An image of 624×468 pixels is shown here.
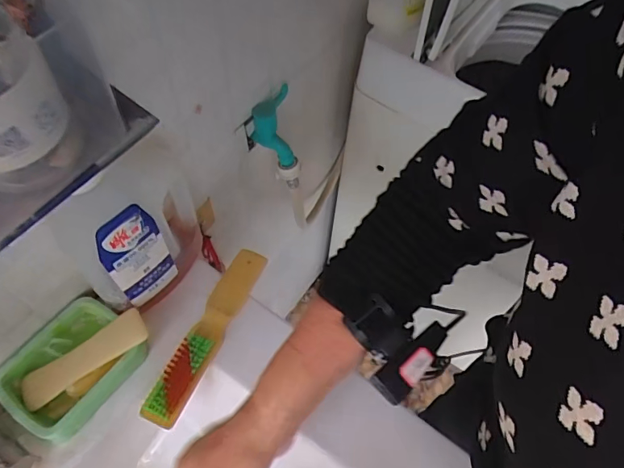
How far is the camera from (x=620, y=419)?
18.9cm

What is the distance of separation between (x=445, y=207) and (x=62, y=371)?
41.6cm

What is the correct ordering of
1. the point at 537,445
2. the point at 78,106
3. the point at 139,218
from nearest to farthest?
the point at 537,445
the point at 78,106
the point at 139,218

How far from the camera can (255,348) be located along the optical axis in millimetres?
519

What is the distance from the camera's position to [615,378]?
0.625ft

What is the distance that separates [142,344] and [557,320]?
40.0 centimetres

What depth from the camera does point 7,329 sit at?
44.4cm

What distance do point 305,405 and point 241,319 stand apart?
0.202 meters

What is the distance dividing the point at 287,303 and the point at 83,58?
3.722 ft

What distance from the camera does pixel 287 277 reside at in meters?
1.355

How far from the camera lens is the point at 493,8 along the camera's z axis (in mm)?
767

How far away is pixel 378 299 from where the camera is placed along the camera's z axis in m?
0.343

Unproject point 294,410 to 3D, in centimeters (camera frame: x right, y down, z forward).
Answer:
(-1.3, 13.0, 33.8)

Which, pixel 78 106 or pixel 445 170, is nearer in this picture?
pixel 78 106

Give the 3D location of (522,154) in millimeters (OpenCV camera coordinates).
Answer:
(117, -44, 256)

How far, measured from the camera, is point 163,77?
44.1 cm

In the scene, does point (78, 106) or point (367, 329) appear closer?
point (78, 106)

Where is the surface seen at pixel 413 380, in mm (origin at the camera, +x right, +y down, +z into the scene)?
(79, 113, 355)

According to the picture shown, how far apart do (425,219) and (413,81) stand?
43.5cm

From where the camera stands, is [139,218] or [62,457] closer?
[139,218]

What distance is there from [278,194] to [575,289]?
2.286 ft

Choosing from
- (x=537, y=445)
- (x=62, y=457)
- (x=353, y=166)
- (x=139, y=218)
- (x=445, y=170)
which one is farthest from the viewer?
(x=353, y=166)

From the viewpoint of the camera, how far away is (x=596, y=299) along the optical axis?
0.674 ft
